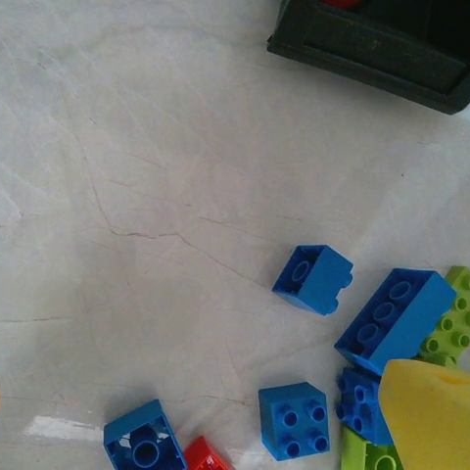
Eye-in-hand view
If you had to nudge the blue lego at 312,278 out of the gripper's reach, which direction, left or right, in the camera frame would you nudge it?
right
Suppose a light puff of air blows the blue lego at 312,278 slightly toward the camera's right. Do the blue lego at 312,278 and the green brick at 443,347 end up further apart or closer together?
closer together
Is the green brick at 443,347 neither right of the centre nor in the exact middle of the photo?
no
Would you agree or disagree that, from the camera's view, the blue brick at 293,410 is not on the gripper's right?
disagree
